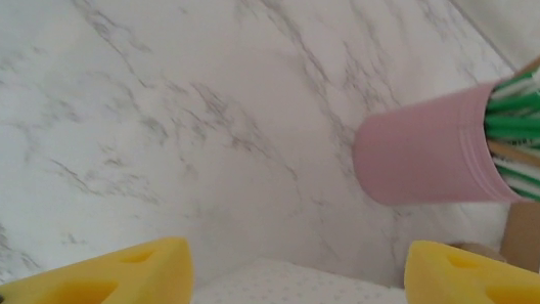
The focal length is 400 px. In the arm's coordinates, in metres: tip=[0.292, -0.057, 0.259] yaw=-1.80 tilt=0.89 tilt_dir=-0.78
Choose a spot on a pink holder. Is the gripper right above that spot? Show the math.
Pink holder: at (421, 153)
Going straight down, the gripper lands at: (123, 232)
Error right in the image ≈ 0.223 m
Error up in the image ≈ 0.069 m
Image right, in the arm's axes = (cos(yaw), sin(yaw)) = (cos(-1.80), sin(-1.80)) = (-0.227, -0.974)
Image up, in the arm's axes = (-sin(yaw), cos(yaw)) = (0.974, -0.227)
Move = error right * image right + error up * image up = 0.223 * (-0.227, -0.974) + 0.069 * (0.974, -0.227) = (0.017, -0.233) m
New position = tip + move = (0.292, -0.057) + (0.017, -0.233) = (0.309, -0.290) m
Length of the move = sqrt(0.017^2 + (-0.233)^2) = 0.234 m
Lined up (within 0.02 m)? 0.234 >= 0.02, so no
